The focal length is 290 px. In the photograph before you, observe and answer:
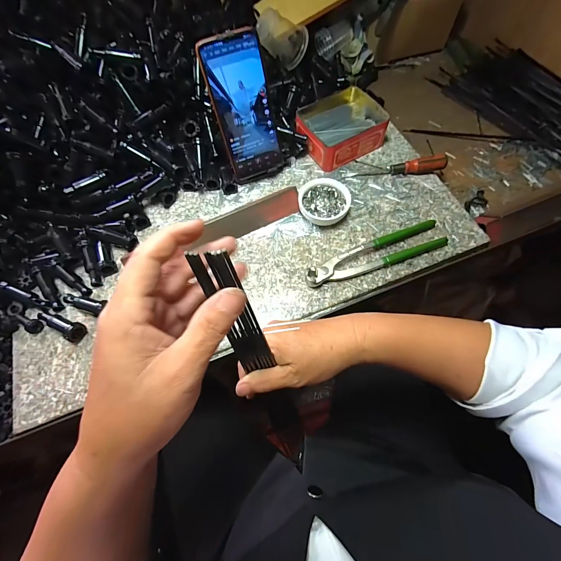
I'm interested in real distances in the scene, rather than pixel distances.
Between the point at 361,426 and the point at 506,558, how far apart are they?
0.318 metres

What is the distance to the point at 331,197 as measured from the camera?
429 millimetres

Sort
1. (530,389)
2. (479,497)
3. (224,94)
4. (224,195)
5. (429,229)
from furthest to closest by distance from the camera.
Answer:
(224,195)
(429,229)
(224,94)
(530,389)
(479,497)

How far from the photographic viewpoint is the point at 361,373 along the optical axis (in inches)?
19.25

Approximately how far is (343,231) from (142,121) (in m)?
0.351

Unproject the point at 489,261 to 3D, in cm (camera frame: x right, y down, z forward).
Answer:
(50.8, -4.7, 70.6)

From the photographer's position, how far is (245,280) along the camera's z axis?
0.395 m

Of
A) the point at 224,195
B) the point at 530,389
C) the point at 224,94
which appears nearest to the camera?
the point at 530,389

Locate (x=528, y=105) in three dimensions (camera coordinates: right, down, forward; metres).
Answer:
(0.441, -0.312, 0.517)

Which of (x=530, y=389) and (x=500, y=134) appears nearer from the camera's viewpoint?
(x=530, y=389)

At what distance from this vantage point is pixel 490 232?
1.354ft

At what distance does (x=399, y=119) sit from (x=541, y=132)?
23.1 cm

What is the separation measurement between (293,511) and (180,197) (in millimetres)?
429

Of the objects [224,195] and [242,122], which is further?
[224,195]

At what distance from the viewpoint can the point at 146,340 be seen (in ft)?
0.499

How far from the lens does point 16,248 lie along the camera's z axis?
40.5 cm

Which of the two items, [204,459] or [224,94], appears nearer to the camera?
[224,94]

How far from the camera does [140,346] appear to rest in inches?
5.90

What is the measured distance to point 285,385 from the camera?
0.876ft

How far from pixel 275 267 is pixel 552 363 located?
294 mm

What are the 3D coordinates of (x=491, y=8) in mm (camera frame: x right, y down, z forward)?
(424, -545, 582)

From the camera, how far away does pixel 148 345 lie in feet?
0.500

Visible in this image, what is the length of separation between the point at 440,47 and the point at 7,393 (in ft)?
3.207
